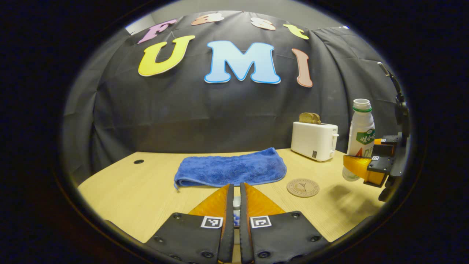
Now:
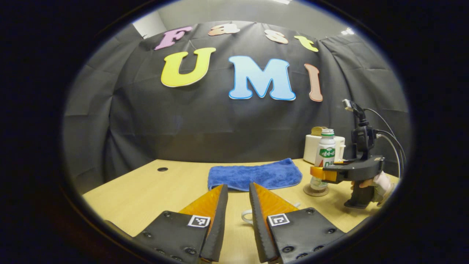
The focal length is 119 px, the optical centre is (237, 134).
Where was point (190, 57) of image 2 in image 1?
[169, 45]
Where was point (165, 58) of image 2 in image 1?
[145, 50]
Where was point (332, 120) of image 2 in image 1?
[323, 107]
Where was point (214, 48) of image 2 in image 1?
[193, 36]
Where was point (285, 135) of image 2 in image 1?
[268, 122]
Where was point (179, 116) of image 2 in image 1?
[155, 105]
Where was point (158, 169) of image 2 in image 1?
[134, 162]
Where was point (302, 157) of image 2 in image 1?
[289, 146]
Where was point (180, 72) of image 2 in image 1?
[157, 60]
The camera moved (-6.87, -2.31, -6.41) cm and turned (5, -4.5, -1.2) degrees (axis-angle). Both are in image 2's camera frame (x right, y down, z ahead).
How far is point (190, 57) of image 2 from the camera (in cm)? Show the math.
Match in image 1: (169, 45)
Lens distortion: too large to triangulate
Depth by eye ≈ 58.3 cm
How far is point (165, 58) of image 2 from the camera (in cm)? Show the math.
Match in image 1: (145, 50)
Lens distortion: too large to triangulate
Depth by eye ≈ 54.7 cm
